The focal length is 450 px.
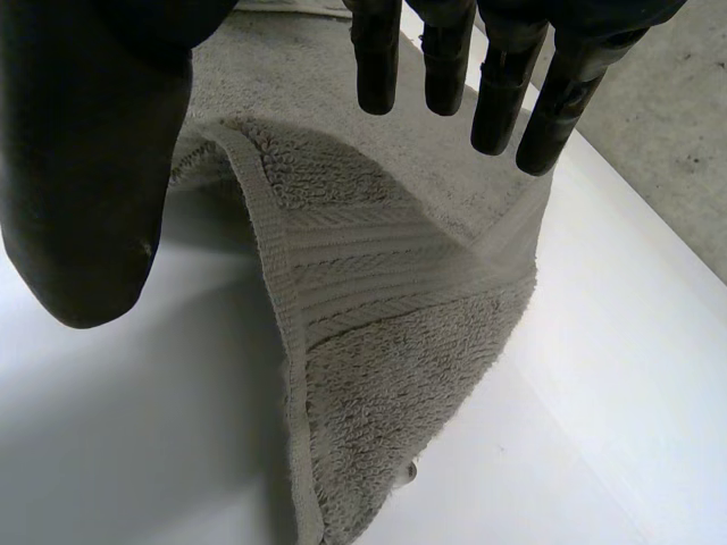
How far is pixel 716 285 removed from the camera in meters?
0.574

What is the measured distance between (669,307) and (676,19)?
0.405 m

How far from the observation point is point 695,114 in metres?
0.585

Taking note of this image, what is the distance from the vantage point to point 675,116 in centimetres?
59.9

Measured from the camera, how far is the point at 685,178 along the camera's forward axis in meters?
0.607

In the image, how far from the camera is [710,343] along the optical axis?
43.2 centimetres

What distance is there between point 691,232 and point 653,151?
123mm

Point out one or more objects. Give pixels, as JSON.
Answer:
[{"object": "towel", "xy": [387, 328]}]

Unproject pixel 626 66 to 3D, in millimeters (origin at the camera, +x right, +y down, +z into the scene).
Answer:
(376, -285, 624)

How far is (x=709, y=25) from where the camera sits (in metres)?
0.558

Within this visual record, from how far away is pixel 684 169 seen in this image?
0.605 metres

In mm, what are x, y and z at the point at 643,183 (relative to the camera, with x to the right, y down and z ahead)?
(409, -123, 639)

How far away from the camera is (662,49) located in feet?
1.947

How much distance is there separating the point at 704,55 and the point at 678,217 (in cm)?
20.8
